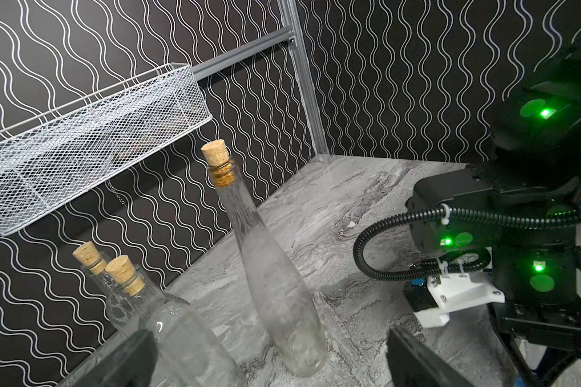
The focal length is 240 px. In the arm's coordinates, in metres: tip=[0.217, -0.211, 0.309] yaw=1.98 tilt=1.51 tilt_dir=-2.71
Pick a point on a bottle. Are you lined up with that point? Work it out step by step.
Bottle: at (282, 300)
Spot straight below the gripper: below the picture
Error right in the picture: about -0.036 m
Error up in the picture: about 0.138 m
Picture right, in the arm's axes = (cos(yaw), sin(yaw)) = (cos(1.98), sin(1.98)) = (-0.398, 0.917)
Picture up, in the arm's axes = (-sin(yaw), cos(yaw)) = (-0.917, -0.398)
Move = error right * picture right + error up * picture up = -0.036 * (-0.398, 0.917) + 0.138 * (-0.917, -0.398) = (-0.112, -0.088) m
New position = tip + move = (0.217, -0.211) + (-0.112, -0.088) = (0.105, -0.299) m
Distance to move = sqrt((-0.112)^2 + (-0.088)^2) = 0.142 m
Lined up (within 0.02 m)? 0.142 >= 0.02, so no
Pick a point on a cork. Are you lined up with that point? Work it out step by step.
Cork: at (119, 268)
Spot straight below the gripper: below the picture
Error right in the picture: about -0.167 m
Error up in the picture: about 0.120 m
Picture right, in the arm's axes = (cos(yaw), sin(yaw)) = (cos(1.98), sin(1.98)) = (-0.398, 0.917)
Picture up, in the arm's axes = (-sin(yaw), cos(yaw)) = (-0.917, -0.398)
Move = error right * picture right + error up * picture up = -0.167 * (-0.398, 0.917) + 0.120 * (-0.917, -0.398) = (-0.044, -0.201) m
New position = tip + move = (0.217, -0.211) + (-0.044, -0.201) = (0.173, -0.412) m
Distance to move = sqrt((-0.044)^2 + (-0.201)^2) = 0.206 m
Lined up (within 0.02 m)? 0.206 >= 0.02, so no
